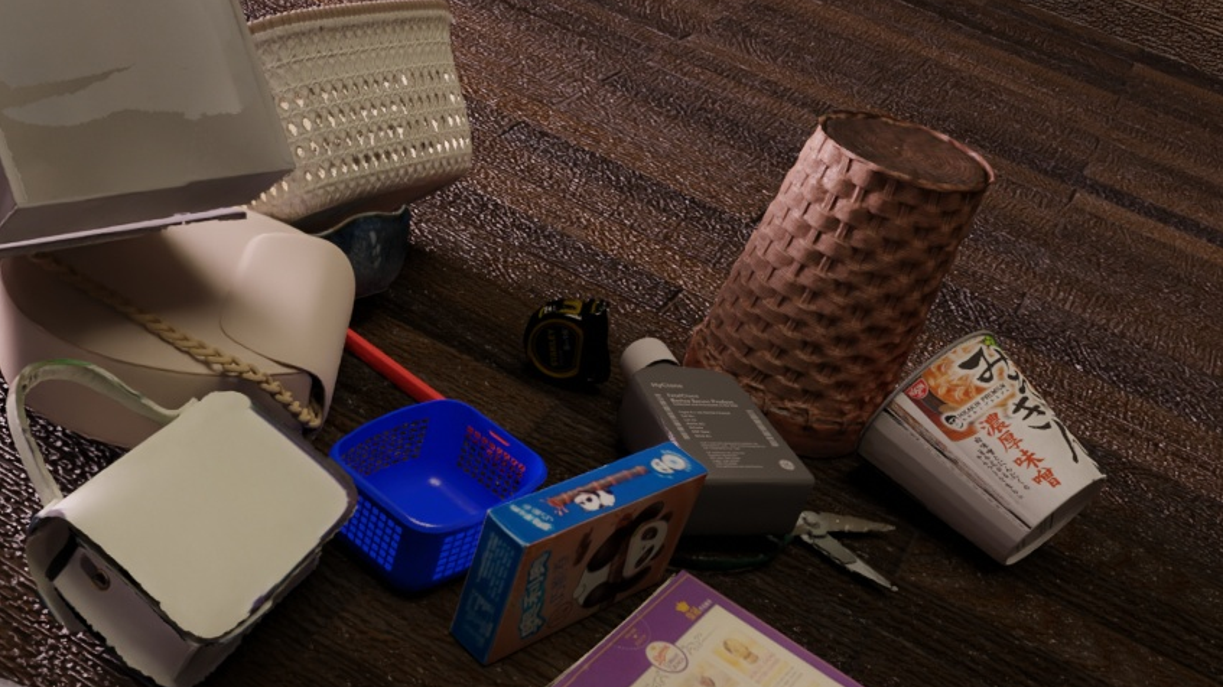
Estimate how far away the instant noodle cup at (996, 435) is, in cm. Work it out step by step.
Endpoints: (908, 374), (1045, 543)
Real size ≈ 14.7 cm
Size in the image = √((1045 - 908)² + (543 - 374)²) = 218 px
Focal length ≈ 1320 px
Distance from the camera = focal length · real size / size in the image = 1320 · 14.7 / 218 = 89.0 cm
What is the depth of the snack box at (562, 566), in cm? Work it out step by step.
Endpoints: (458, 602), (703, 483)
Real size ≈ 15.0 cm
Size in the image = √((703 - 458)² + (602 - 483)²) = 272 px
Distance from the camera = focal length · real size / size in the image = 1320 · 15.0 / 272 = 72.8 cm
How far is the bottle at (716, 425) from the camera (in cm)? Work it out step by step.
Endpoints: (628, 345), (782, 536)
Real size ≈ 16.2 cm
Size in the image = √((782 - 628)² + (536 - 345)²) = 245 px
Distance from the camera = focal length · real size / size in the image = 1320 · 16.2 / 245 = 87.3 cm
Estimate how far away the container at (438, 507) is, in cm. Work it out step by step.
Endpoints: (485, 415), (360, 557)
Real size ≈ 10.8 cm
Size in the image = √((485 - 360)² + (557 - 415)²) = 189 px
Distance from the camera = focal length · real size / size in the image = 1320 · 10.8 / 189 = 75.4 cm
